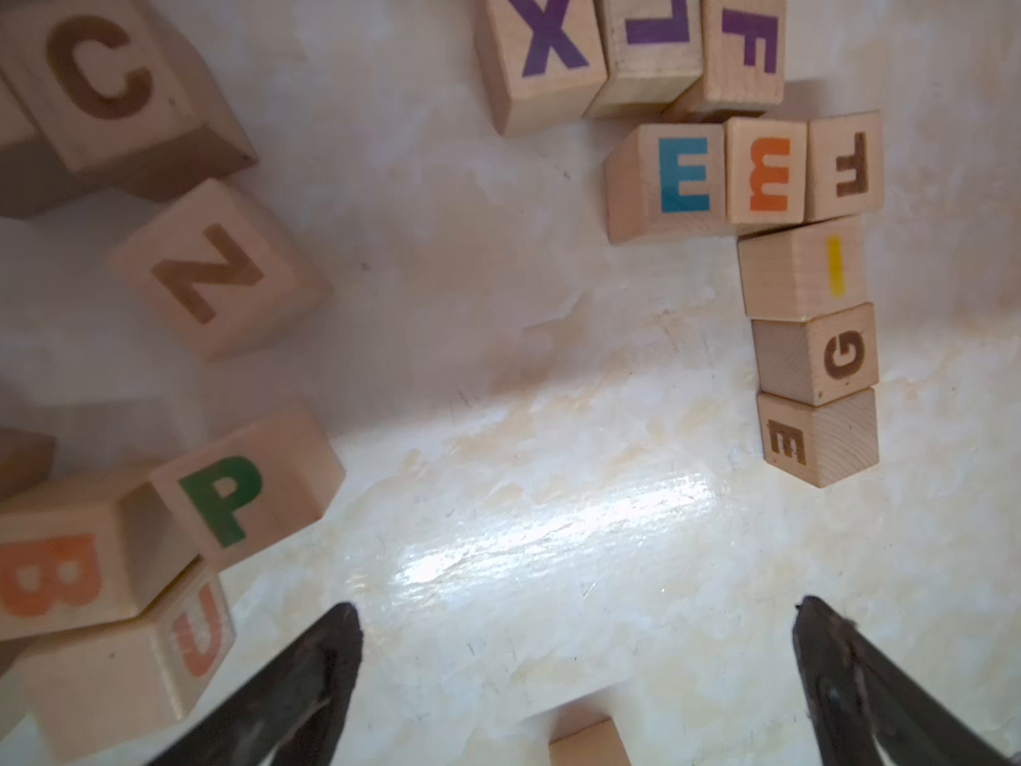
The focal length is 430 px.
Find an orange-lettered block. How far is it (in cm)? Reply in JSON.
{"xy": [114, 681], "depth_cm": 10.9}
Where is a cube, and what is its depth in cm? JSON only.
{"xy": [247, 489], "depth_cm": 11.1}
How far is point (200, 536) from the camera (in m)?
0.109
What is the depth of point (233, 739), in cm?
6.2
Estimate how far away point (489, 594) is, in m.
0.164
